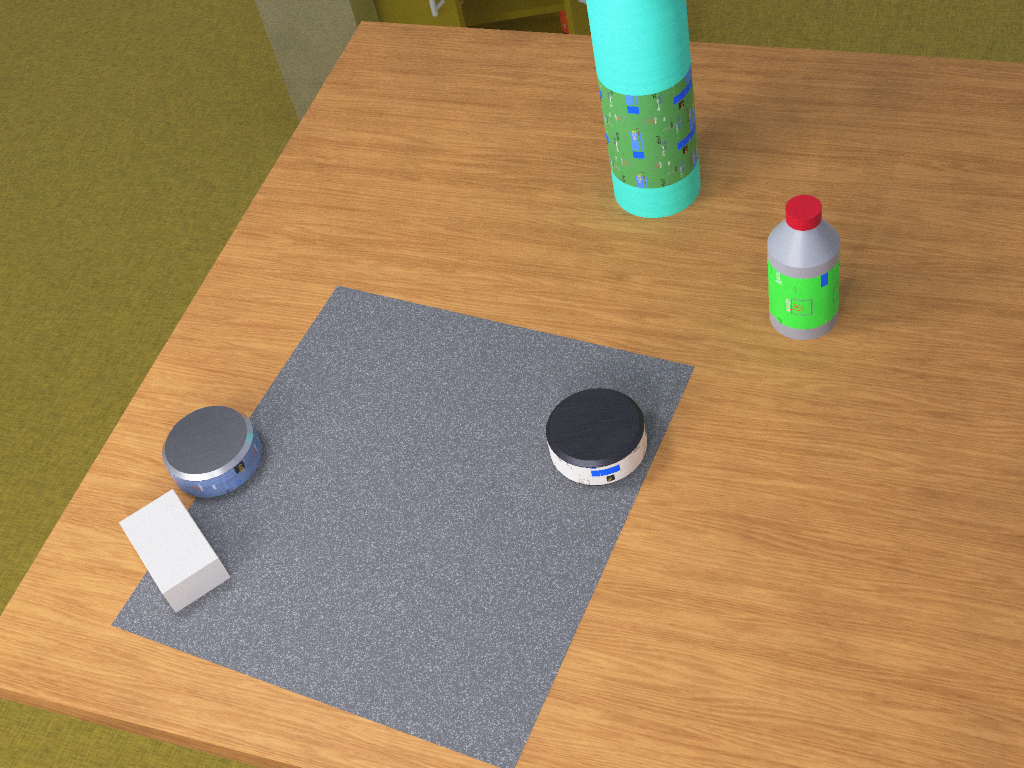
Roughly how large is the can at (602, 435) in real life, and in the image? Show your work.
Physical span ≈ 8.3 cm
Edges: (548, 446), (644, 427)
Span in pixels = √((644 - 548)² + (446 - 427)²) = 98 px
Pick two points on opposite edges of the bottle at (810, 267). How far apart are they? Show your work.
Physical span ≈ 6.0 cm
Edges: (768, 267), (839, 267)
Span in pixels = 839 - 768 = 71 px
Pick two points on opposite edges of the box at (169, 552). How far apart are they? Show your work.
Physical span ≈ 5.3 cm
Edges: (147, 568), (201, 532)
Span in pixels = √((201 - 147)² + (568 - 532)²) = 65 px
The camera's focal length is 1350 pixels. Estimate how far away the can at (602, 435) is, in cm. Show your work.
Depth = focal length × physical span / span in pixels = 1350 × 8.3 / 98 = 114.3 cm
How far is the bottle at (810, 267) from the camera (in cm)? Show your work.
Depth = focal length × physical span / span in pixels = 1350 × 6.0 / 71 = 114.1 cm
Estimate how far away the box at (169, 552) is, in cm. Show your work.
Depth = focal length × physical span / span in pixels = 1350 × 5.3 / 65 = 110.1 cm
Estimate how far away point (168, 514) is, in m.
1.169
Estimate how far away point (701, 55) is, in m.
1.496
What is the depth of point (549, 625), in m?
1.076
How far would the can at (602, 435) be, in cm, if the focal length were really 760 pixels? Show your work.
Depth = focal length × physical span / span in pixels = 760 × 8.3 / 98 = 64.4 cm
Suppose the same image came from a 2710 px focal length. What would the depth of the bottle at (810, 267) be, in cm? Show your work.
Depth = focal length × physical span / span in pixels = 2710 × 6.0 / 71 = 229.0 cm
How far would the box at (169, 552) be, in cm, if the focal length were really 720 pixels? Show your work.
Depth = focal length × physical span / span in pixels = 720 × 5.3 / 65 = 58.7 cm
